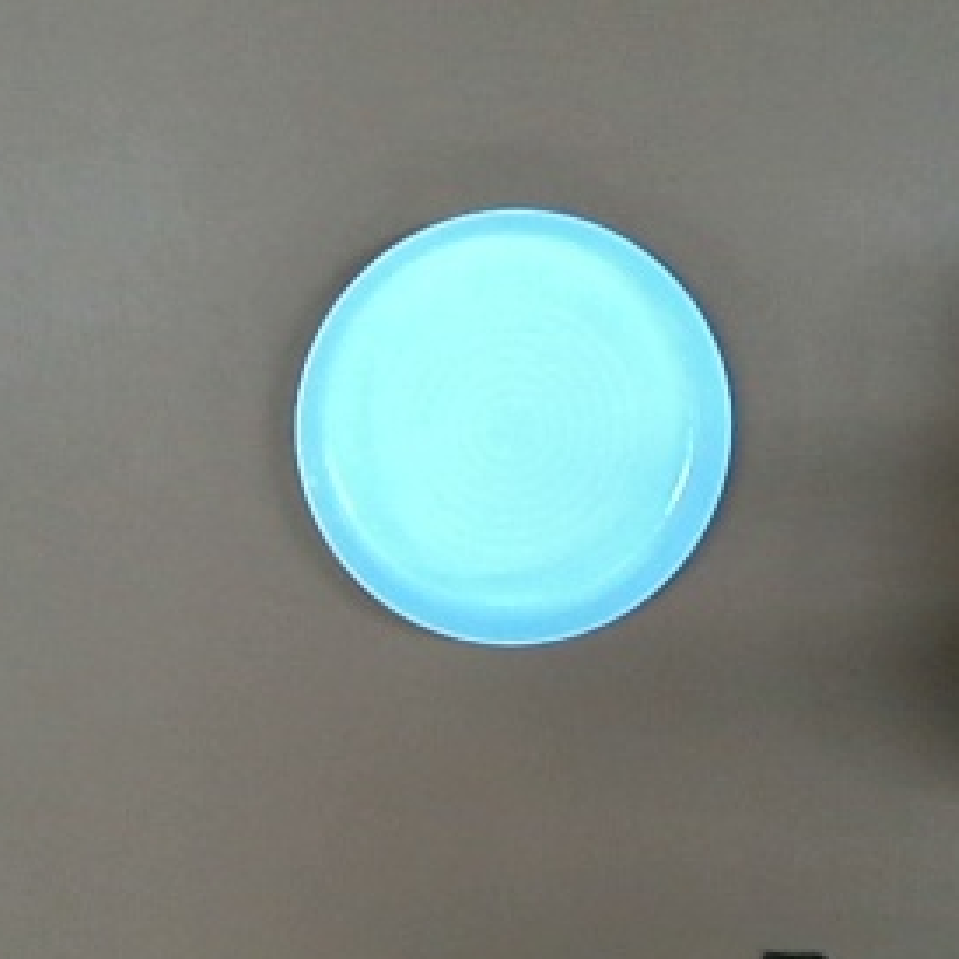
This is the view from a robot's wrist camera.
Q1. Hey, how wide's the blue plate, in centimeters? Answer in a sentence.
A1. The breadth of the blue plate is about 18.5 cm.

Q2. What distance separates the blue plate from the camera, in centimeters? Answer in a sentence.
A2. The camera sees the blue plate at a depth of 59.1 cm.

